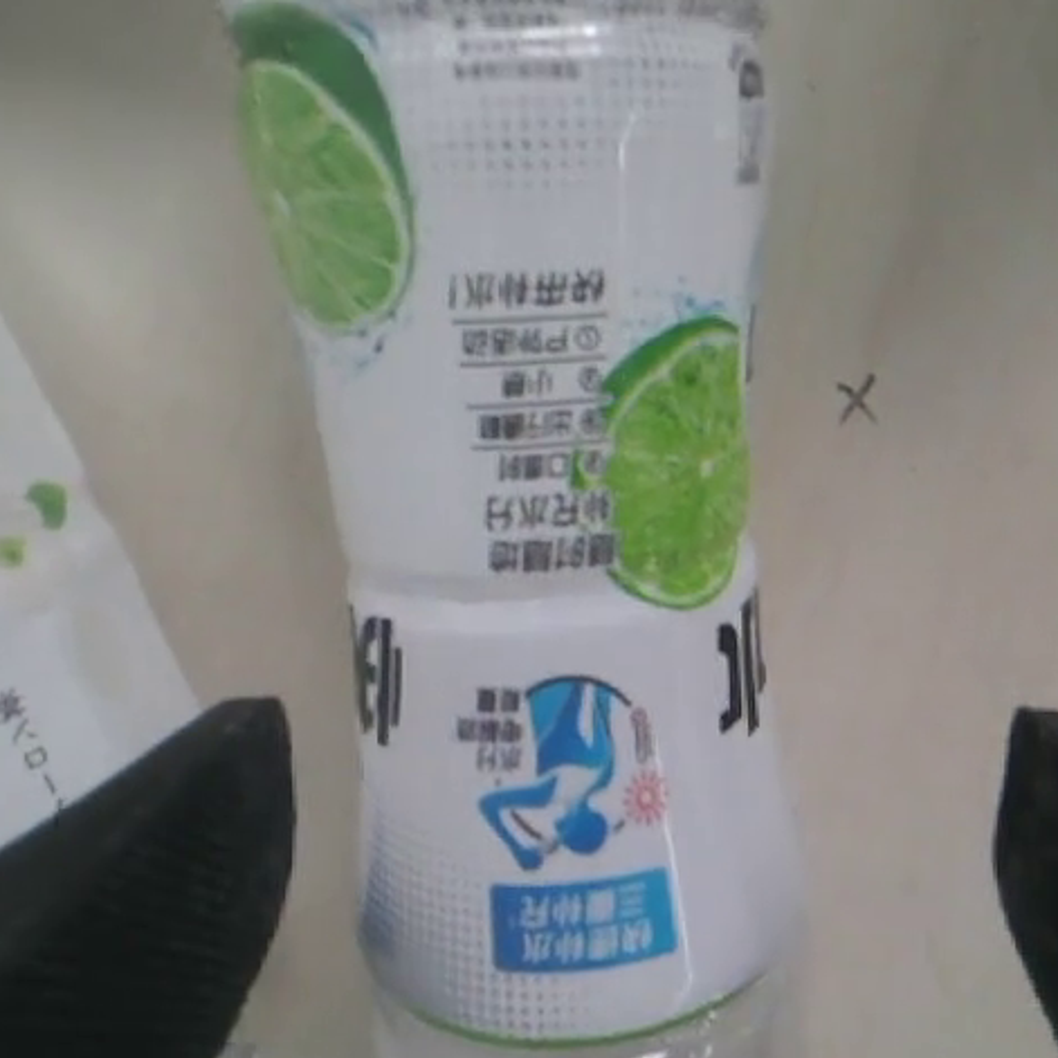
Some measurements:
Question: is the label @ <585, 865> thinner than 10 cm across
Answer: yes

Question: what depth is the bottle @ <508, 192> at
Tell me briefly.
Answer: I'd say 12.0 cm.

Question: Depth estimate for the label @ <585, 865>, please. Tell me briefly.
Answer: About 13.9 cm from the camera.

